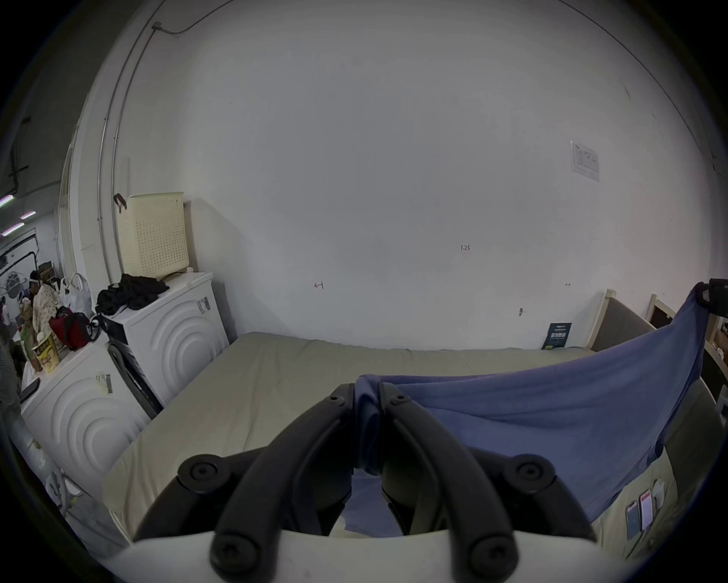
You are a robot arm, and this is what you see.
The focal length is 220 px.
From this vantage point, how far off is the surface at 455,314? about 0.922 meters
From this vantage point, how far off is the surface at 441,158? about 0.707 meters
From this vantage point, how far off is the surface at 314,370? about 0.816 meters
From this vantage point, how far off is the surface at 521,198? about 0.692 meters
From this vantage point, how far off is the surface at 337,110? about 0.691 meters
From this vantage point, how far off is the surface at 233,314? about 1.171 meters
